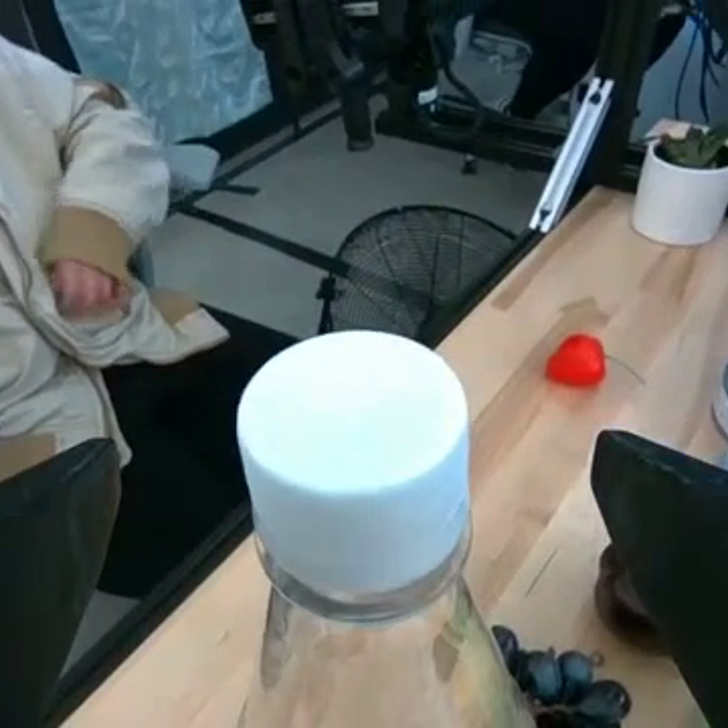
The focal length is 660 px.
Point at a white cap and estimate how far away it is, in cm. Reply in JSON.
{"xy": [350, 413], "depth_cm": 8.3}
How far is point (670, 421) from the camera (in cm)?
44.3
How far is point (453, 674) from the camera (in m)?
0.10
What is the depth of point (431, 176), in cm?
247.8
